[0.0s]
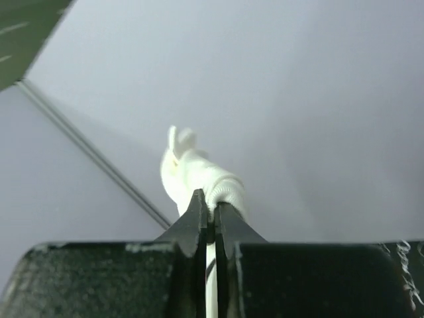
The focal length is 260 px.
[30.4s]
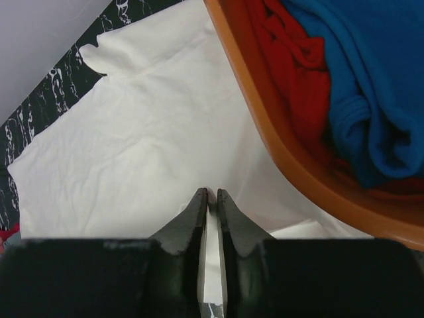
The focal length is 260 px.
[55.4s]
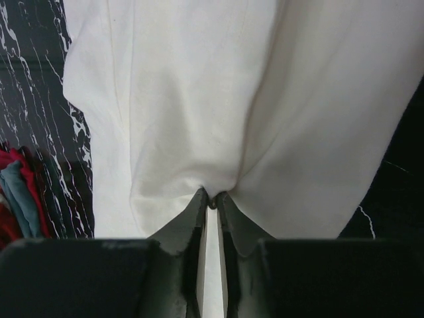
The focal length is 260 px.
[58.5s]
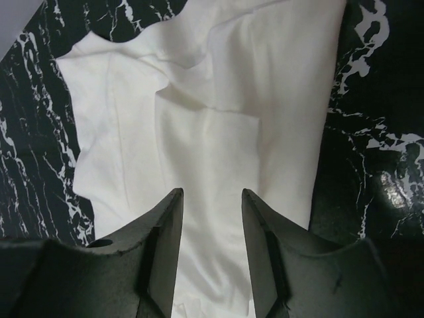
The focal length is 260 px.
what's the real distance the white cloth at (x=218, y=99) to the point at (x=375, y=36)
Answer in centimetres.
9.8 centimeters
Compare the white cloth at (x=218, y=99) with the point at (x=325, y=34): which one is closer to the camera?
The point at (x=325, y=34)
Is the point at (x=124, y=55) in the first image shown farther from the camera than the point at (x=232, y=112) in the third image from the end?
Yes
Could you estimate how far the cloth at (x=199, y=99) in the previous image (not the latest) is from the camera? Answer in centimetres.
14.5 centimeters
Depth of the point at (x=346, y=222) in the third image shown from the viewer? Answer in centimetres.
12.2 centimeters
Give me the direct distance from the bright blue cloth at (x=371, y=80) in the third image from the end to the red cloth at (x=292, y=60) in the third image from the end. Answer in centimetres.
4.0 centimeters
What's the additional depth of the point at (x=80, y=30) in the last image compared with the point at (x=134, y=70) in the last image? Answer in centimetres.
5.2 centimeters
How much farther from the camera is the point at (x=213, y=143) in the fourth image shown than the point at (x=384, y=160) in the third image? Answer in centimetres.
8.2 centimeters
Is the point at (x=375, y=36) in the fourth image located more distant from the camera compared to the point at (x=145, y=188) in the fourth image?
No
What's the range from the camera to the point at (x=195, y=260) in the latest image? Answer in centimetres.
20.8 centimeters
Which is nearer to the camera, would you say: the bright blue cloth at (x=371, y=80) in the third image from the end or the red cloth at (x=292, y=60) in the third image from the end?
The bright blue cloth
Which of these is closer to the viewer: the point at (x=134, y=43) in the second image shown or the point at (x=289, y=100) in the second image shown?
The point at (x=289, y=100) in the second image shown
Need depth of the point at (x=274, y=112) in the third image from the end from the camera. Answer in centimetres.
12.0 centimeters
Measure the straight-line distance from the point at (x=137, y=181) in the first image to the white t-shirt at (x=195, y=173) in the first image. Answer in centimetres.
82.8 centimeters
